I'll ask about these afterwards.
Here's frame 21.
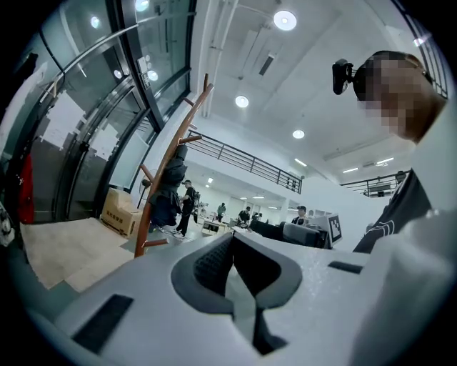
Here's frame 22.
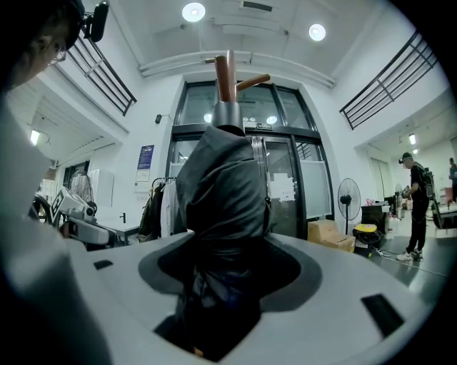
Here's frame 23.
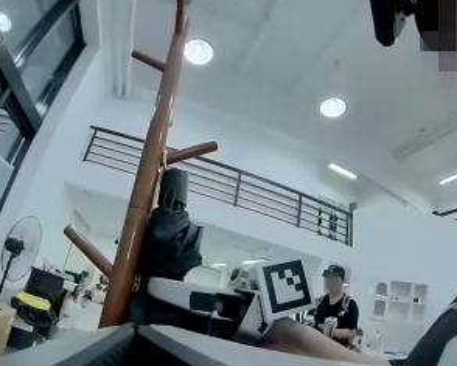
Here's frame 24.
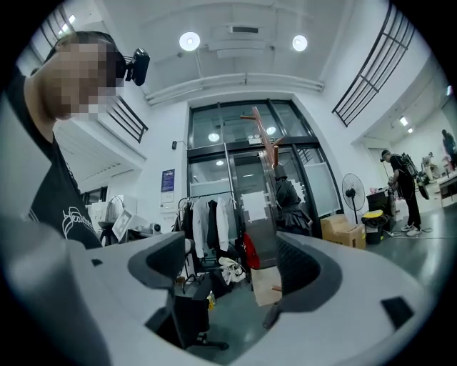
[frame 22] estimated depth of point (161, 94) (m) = 1.84
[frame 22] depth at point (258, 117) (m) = 2.26
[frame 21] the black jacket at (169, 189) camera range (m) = 0.31
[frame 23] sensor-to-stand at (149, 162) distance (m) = 0.30
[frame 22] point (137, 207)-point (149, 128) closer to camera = point (137, 207)
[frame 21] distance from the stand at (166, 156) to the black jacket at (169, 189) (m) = 0.12
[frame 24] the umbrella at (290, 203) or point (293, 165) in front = umbrella at (290, 203)
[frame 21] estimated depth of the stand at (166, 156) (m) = 0.34
